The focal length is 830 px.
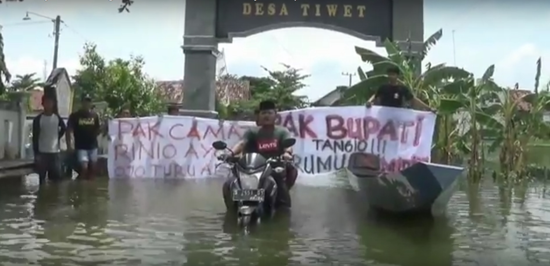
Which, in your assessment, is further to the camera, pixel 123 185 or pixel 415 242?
pixel 123 185

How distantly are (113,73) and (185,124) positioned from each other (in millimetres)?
21633

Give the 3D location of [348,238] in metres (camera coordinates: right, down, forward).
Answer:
(0.74, 1.06, 8.33)

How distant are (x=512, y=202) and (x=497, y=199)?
0.45 metres

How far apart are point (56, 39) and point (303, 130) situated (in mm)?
18386

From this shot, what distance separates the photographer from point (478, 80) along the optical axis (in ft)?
58.5

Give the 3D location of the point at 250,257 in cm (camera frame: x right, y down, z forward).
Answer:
(-21, 107, 711)

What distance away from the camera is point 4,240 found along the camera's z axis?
7887 millimetres

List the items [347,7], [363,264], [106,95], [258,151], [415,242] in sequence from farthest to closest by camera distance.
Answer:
[106,95] > [347,7] > [258,151] > [415,242] > [363,264]

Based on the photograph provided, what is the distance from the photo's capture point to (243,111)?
3491 centimetres

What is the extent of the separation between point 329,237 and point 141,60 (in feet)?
111

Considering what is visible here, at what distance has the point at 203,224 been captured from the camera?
9219 millimetres

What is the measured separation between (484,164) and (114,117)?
27.3 ft

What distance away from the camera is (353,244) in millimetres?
7957

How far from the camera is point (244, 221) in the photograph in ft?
29.1

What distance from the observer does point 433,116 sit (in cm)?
1123

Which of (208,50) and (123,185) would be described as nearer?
(123,185)

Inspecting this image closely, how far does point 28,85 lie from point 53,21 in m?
42.0

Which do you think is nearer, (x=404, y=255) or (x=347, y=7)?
(x=404, y=255)

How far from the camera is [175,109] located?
16672mm

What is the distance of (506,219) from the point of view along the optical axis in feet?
34.1

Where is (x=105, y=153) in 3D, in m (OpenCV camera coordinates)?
(-4.11, 0.49, 20.12)

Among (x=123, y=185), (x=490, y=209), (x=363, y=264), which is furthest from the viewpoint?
(x=123, y=185)
